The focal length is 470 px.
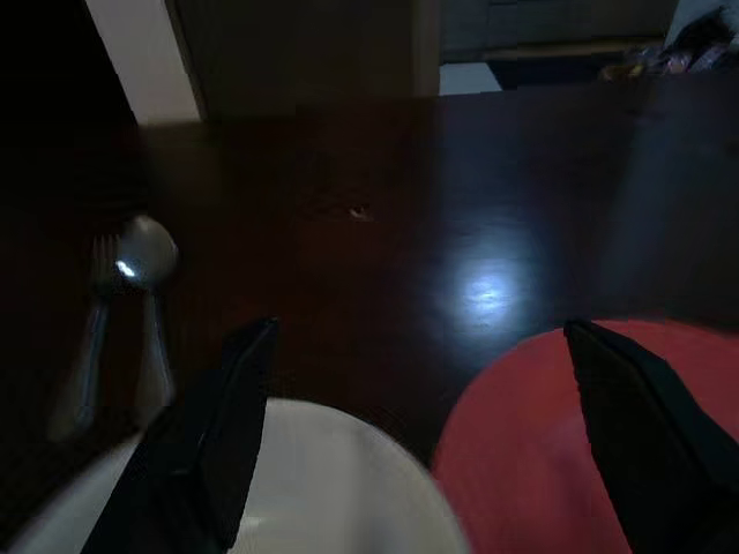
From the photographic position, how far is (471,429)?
19.8 centimetres

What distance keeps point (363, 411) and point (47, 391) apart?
0.177 meters

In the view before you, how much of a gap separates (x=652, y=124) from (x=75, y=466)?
534 mm

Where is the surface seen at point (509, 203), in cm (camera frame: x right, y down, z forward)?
(11.0, -5.2, 36.8)

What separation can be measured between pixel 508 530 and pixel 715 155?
382 millimetres

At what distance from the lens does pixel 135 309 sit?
305 millimetres

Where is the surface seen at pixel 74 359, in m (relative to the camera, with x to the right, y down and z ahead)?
(-0.173, 0.053, 0.274)

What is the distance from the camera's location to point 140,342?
0.919 ft

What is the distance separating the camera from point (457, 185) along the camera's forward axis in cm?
40.0

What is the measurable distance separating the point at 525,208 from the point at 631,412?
29.9 centimetres

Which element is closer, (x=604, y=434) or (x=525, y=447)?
(x=604, y=434)

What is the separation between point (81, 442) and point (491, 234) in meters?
0.276

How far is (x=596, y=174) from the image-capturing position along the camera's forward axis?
390 millimetres

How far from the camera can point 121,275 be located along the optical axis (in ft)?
1.106

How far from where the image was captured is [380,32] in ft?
3.050

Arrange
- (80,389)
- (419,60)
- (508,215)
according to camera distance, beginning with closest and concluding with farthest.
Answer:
(80,389) → (508,215) → (419,60)

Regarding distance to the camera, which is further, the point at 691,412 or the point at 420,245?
the point at 420,245

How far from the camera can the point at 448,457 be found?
0.624 ft

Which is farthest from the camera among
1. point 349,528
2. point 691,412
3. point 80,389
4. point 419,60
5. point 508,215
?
point 419,60

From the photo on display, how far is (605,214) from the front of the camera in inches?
13.54

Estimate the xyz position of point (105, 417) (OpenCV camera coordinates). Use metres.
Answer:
(-0.135, 0.075, 0.238)

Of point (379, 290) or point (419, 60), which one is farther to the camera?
point (419, 60)

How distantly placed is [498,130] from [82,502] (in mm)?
454
